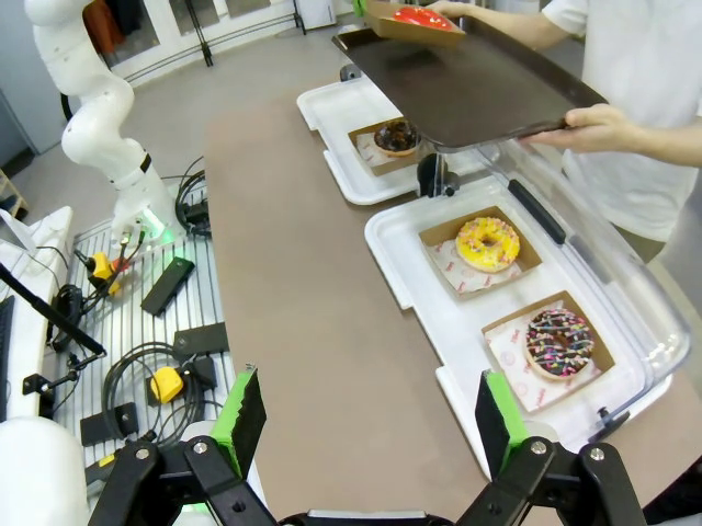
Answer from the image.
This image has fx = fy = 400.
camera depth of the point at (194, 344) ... 73 cm
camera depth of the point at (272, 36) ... 355 cm
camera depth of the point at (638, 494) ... 34 cm
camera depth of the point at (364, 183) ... 71 cm
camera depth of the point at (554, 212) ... 37 cm
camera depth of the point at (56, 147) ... 310 cm
